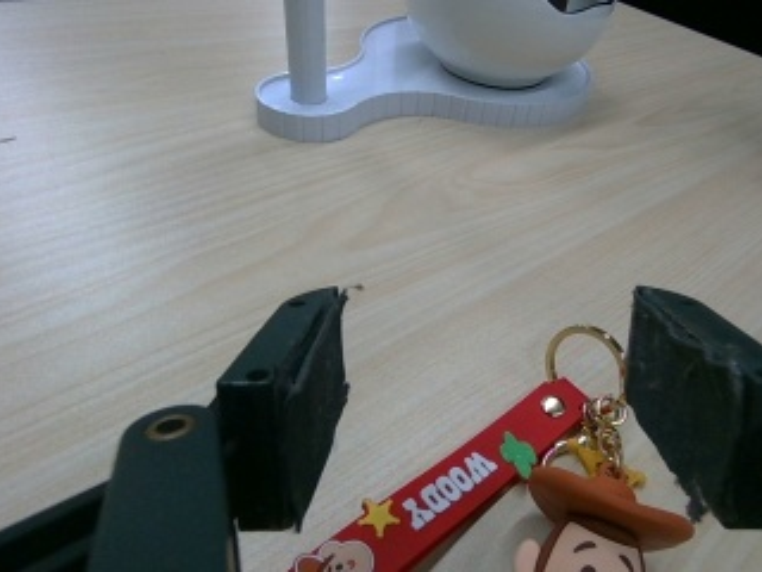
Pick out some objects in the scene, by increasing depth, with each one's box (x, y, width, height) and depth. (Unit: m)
1. red keychain: [291, 327, 352, 245]; 0.126 m
2. white round object: [407, 0, 207, 88]; 0.290 m
3. white plastic stand: [257, 0, 334, 143]; 0.324 m

